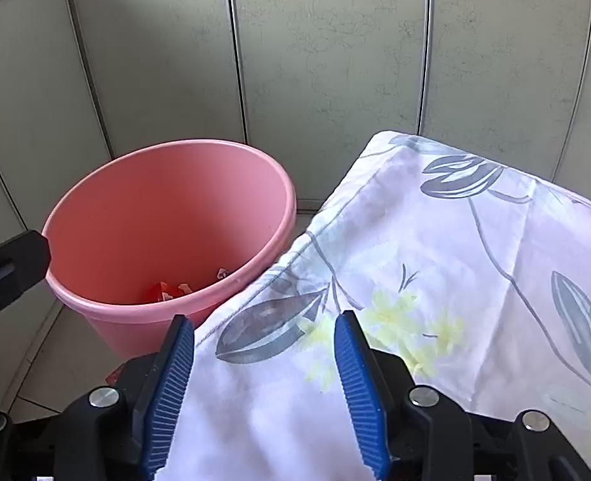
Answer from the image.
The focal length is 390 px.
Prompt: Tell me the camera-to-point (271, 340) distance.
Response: 8.9 inches.

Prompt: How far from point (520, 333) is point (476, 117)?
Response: 27.3 inches.

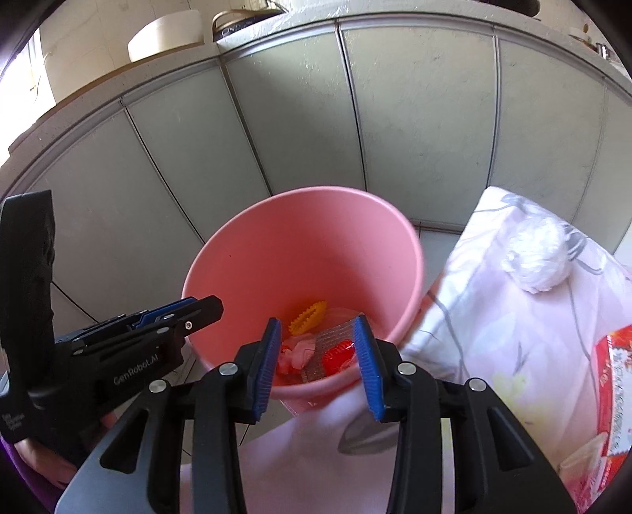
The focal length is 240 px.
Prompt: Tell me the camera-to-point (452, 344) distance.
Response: 5.3 inches.

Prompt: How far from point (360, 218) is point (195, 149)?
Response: 21.2 inches.

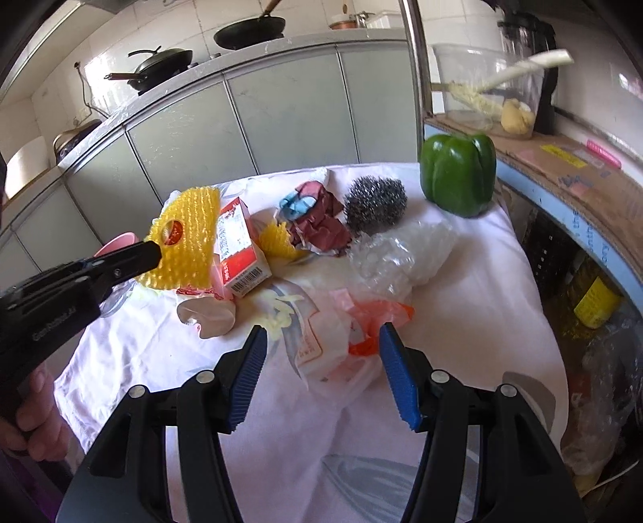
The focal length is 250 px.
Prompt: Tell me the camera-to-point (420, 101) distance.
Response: 15.1 inches.

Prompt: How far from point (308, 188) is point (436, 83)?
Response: 16.1 inches.

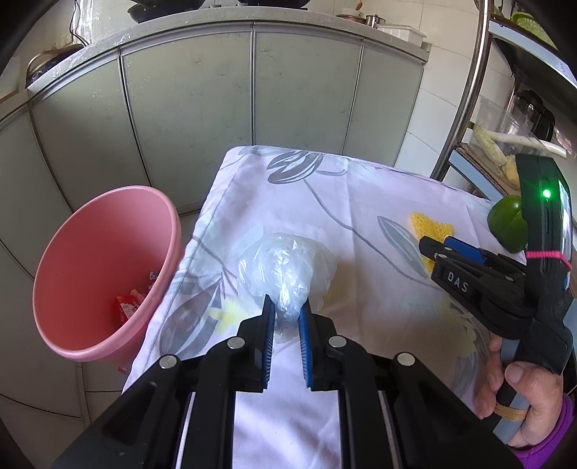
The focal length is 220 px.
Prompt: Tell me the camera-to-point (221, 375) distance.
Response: 2.4 inches.

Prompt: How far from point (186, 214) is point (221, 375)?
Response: 34.9 inches.

